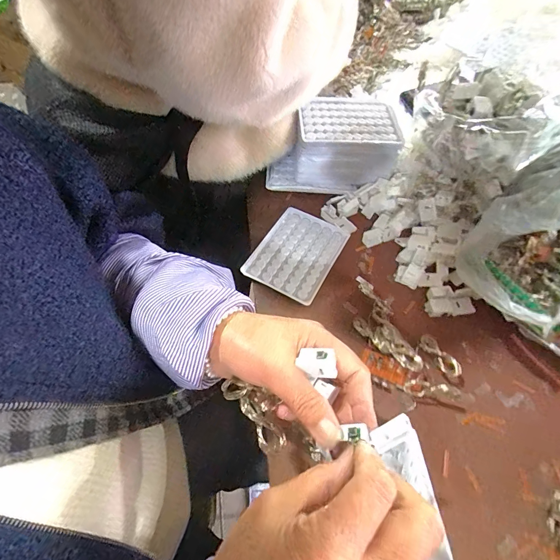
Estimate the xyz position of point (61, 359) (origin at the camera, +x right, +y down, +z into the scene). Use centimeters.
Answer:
(-13.4, 4.9, 20.0)

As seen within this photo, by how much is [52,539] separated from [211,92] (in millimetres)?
314

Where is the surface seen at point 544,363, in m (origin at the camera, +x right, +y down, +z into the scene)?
(0.290, 0.091, 0.357)

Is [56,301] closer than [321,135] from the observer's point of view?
Yes

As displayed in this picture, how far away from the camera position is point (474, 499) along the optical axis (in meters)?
0.283

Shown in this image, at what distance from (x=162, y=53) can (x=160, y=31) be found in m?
0.017

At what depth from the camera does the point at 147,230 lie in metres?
0.365

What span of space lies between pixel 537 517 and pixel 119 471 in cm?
35.1

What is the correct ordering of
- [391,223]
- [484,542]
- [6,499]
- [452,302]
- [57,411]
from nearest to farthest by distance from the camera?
[6,499] < [57,411] < [484,542] < [452,302] < [391,223]

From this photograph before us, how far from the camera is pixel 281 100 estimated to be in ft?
0.999

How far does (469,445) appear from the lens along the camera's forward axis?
0.306m

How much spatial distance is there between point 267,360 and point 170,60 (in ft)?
0.760

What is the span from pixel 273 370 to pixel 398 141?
33.4 cm

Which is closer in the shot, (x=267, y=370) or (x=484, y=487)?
(x=267, y=370)

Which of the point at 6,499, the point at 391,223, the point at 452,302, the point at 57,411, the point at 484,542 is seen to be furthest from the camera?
the point at 391,223

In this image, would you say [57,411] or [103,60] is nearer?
[57,411]

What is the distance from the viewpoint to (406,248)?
1.379ft

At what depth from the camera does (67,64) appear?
32.3cm

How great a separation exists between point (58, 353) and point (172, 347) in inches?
2.73

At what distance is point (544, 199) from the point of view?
33.8cm

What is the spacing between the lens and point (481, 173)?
0.366 m

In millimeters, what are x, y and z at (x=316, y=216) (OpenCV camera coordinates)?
(51, -88, 456)

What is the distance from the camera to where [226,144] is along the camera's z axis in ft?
1.259
